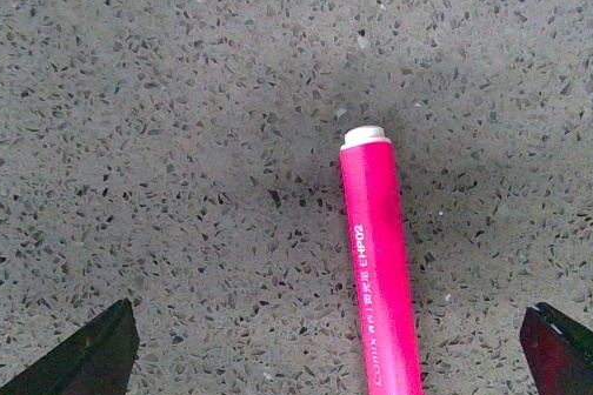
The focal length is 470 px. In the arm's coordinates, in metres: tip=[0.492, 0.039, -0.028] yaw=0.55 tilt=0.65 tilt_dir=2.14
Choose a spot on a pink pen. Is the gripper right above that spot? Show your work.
Pink pen: at (384, 310)
Going straight down, the gripper lands at: (310, 302)
Offset right in the picture ≈ 0.020 m
Offset up in the picture ≈ 0.000 m
Picture right, in the arm's axes = (cos(yaw), sin(yaw)) = (cos(0.55), sin(0.55)) = (0.853, 0.523)
Picture up, in the arm's axes = (-sin(yaw), cos(yaw)) = (-0.523, 0.853)
Move = offset right × picture right + offset up × picture up = 0.020 × (0.853, 0.523) + 0.000 × (-0.523, 0.853) = (0.017, 0.010) m
Target = tip + move = (0.492, 0.039) + (0.017, 0.010) = (0.509, 0.049) m
Length of the move = √(0.017² + 0.010²) = 0.01972 m
Lined up (within 0.02 m)? 0.01972 < 0.02, so yes
